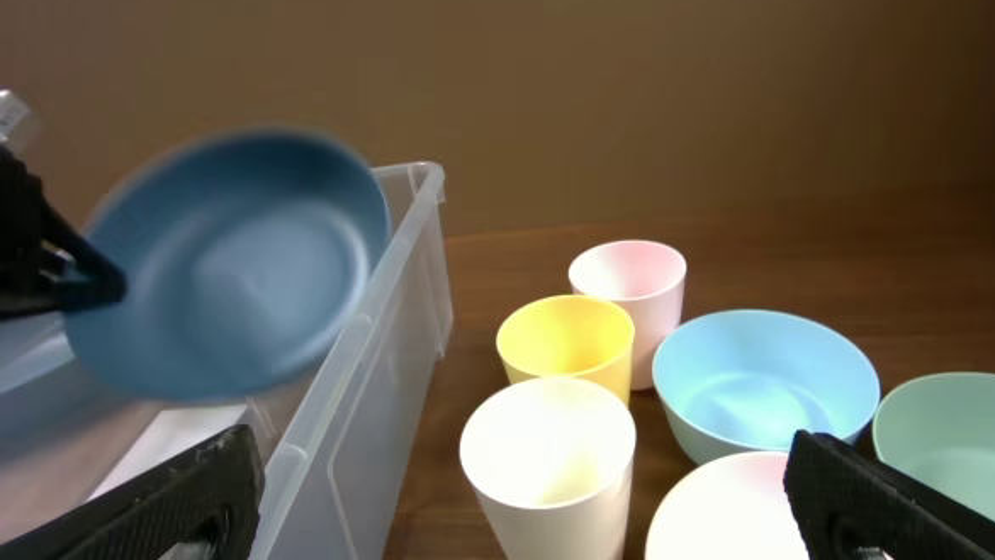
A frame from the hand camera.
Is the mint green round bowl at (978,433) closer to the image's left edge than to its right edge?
No.

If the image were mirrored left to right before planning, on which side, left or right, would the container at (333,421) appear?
Right.

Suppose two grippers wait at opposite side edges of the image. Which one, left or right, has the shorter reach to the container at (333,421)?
Left.

